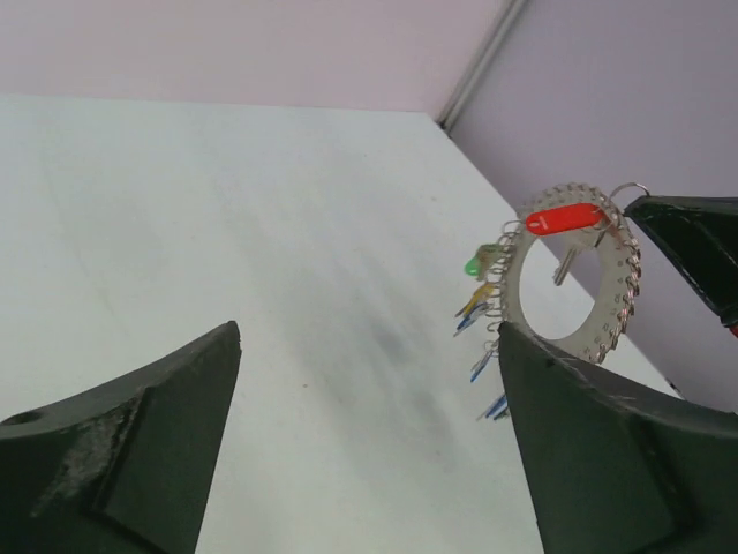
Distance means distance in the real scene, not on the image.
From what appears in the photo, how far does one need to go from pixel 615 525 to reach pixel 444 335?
0.47 m

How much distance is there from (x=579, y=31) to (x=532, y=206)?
610 millimetres

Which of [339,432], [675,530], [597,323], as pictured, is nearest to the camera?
[675,530]

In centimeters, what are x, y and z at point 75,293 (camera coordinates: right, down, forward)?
(-26.3, 1.2, 39.4)

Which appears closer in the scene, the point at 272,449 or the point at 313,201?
the point at 272,449

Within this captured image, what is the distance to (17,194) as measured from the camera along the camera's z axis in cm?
43.3

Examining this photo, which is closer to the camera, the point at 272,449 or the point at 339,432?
the point at 272,449

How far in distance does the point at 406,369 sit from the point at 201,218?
0.29m

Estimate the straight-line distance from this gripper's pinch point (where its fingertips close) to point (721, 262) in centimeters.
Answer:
23.4

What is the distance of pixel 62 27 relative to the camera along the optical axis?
49.1 centimetres

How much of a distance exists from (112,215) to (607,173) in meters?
0.74

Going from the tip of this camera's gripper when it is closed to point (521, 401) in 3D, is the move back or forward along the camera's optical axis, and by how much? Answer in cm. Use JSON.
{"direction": "back", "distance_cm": 2.1}

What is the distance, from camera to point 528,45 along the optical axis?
82.4 cm

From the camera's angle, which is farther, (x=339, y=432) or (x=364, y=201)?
(x=364, y=201)

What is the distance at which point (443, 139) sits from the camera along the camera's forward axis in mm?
903

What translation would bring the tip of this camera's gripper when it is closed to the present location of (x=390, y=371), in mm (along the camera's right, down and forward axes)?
(20, 78, 330)

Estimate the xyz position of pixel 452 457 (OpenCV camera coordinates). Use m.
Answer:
(0.079, 0.174, 0.443)

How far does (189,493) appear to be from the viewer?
10.9cm

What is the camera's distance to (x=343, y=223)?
0.61 m

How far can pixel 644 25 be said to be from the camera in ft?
2.23

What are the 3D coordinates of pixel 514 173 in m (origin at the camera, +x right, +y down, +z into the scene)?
(0.284, -0.214, 0.901)

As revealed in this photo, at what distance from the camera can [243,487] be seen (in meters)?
0.35

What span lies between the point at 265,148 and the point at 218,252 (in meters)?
0.22

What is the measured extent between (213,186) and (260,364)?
24.9 centimetres

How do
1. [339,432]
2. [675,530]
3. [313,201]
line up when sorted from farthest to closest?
[313,201] > [339,432] > [675,530]

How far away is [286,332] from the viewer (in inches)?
18.07

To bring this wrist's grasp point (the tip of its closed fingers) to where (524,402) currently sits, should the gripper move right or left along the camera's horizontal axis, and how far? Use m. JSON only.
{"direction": "right", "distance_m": 0.045}
